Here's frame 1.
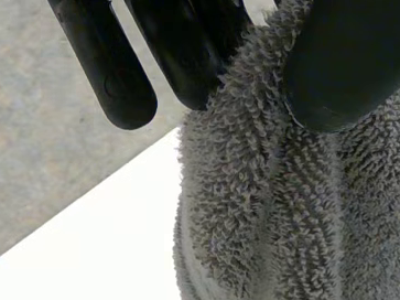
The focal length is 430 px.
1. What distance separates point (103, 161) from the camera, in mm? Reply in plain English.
The z-distance from the camera to point (103, 161) is 708 mm.
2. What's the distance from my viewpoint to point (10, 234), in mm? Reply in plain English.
The depth of point (10, 234) is 687 mm.
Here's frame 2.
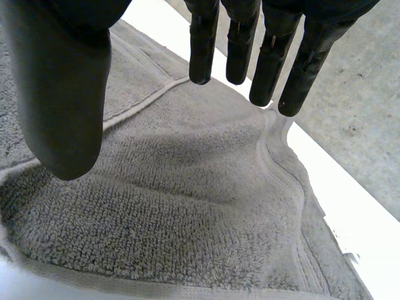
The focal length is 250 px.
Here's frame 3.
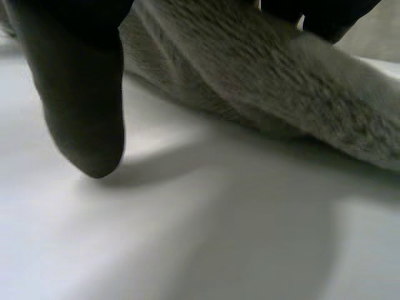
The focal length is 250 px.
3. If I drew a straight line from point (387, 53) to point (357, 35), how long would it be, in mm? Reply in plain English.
The 3D distance between point (387, 53) and point (357, 35) comes to 71 mm.
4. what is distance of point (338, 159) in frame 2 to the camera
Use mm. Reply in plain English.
The range from the camera to point (338, 159) in frame 2 is 572 mm.
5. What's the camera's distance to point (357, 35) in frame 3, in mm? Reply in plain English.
Along the camera's viewing axis, point (357, 35) in frame 3 is 528 mm out.
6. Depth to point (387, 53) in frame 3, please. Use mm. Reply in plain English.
Point (387, 53) in frame 3 lies at roughly 506 mm from the camera.
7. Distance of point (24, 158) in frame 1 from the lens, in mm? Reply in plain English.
Point (24, 158) in frame 1 has a depth from the camera of 660 mm.
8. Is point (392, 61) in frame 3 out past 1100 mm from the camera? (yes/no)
No.
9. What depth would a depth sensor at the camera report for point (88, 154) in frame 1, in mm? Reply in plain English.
The distance between the lens and point (88, 154) in frame 1 is 696 mm.
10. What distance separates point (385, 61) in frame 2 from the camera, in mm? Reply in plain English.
Point (385, 61) in frame 2 sits 503 mm from the camera.
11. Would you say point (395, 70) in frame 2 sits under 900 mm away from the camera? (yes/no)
Yes.
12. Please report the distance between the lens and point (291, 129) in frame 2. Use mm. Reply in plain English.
The range from the camera to point (291, 129) in frame 2 is 536 mm.
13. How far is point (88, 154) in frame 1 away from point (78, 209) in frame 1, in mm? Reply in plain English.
The actual distance between point (88, 154) in frame 1 and point (78, 209) in frame 1 is close to 84 mm.
